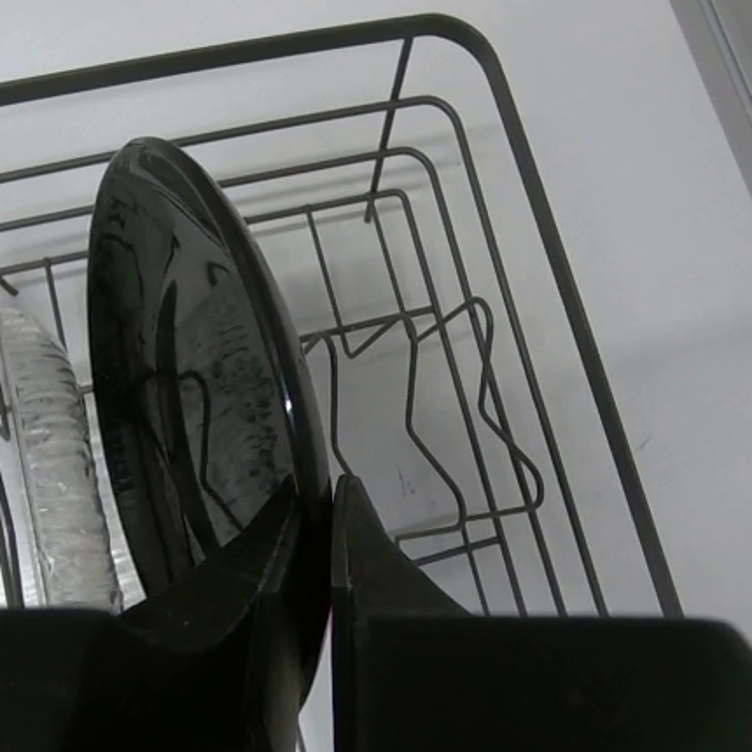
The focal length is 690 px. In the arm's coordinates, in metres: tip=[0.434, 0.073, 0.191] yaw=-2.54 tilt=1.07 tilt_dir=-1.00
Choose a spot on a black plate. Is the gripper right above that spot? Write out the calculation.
Black plate: pixel (207, 410)
Spot straight below the gripper: (322, 492)
Error right in the image ≈ -0.032 m
Error up in the image ≈ 0.026 m
Image right, in the arm's axes = (cos(yaw), sin(yaw)) = (cos(-2.54), sin(-2.54)) = (-0.824, -0.566)
Image up, in the arm's axes = (-sin(yaw), cos(yaw)) = (0.566, -0.824)
Move = error right × image right + error up × image up = -0.032 × (-0.824, -0.566) + 0.026 × (0.566, -0.824) = (0.041, -0.003) m
Target = tip + move = (0.434, 0.073) + (0.041, -0.003) = (0.475, 0.070) m
Distance to move = √(0.041² + (-0.003)²) = 0.041 m
Lined up (within 0.02 m)? 0.041 ≥ 0.02, so no
